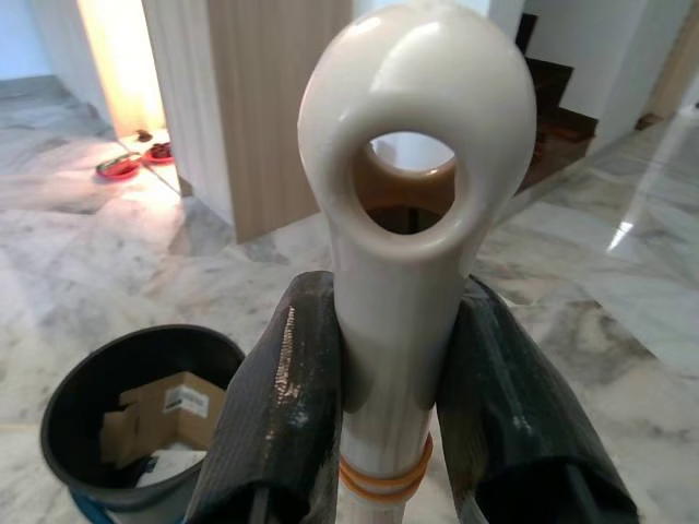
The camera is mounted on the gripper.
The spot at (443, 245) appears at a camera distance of 0.062 meters.
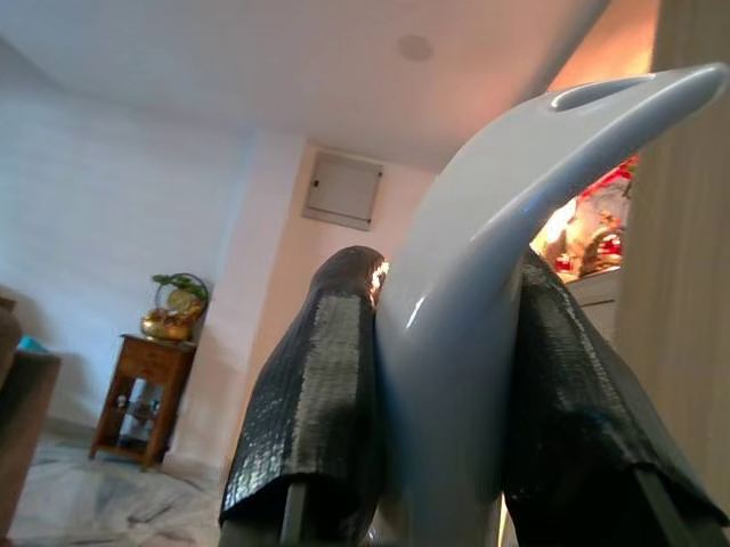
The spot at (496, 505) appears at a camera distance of 0.069 meters.
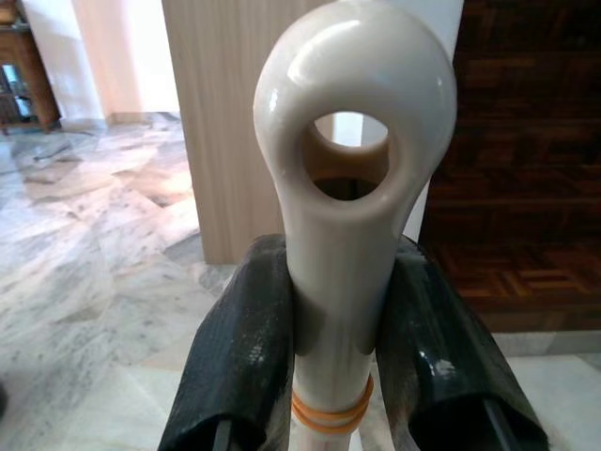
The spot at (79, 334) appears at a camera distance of 1.088 meters.
